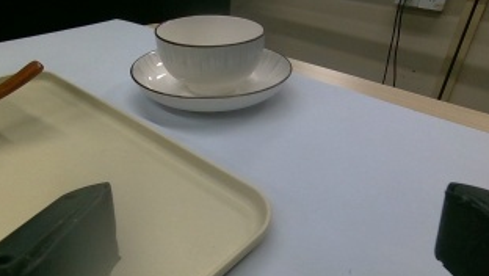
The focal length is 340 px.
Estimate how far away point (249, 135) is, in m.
0.324
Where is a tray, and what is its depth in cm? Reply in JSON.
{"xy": [50, 143], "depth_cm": 30.0}
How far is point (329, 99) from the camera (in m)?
0.388
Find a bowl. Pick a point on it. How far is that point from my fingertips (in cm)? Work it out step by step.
Where the fingertips would meet: at (272, 192), depth: about 11.2 cm
Bowl: at (217, 61), depth: about 31.8 cm
Ahead = object depth - fingertip depth = 31.8 - 11.2 = 20.6 cm
Right of the fingertips: about -3.5 cm
Down from the fingertips: about -10.9 cm
Total distance = sqrt(ahead^2 + right^2 + down^2) = sqrt(20.6^2 + (-3.5)^2 + (-10.9)^2) = 23.6 cm
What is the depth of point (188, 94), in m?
0.371
